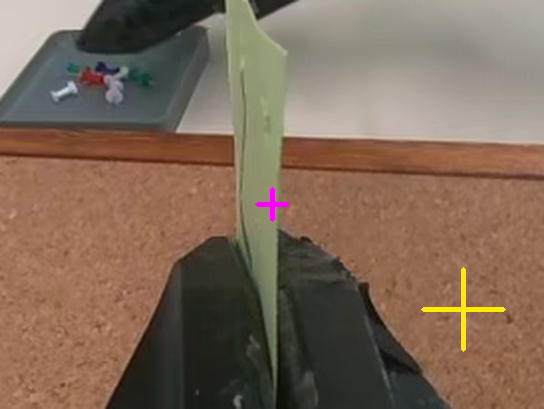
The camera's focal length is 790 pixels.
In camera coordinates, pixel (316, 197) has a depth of 30.6 cm.
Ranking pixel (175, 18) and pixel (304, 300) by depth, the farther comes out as pixel (175, 18).
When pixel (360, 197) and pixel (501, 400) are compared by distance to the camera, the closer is pixel (501, 400).
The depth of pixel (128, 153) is 32.3 cm.
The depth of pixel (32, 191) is 30.8 cm.
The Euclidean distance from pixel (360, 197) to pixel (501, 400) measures 10.2 cm.
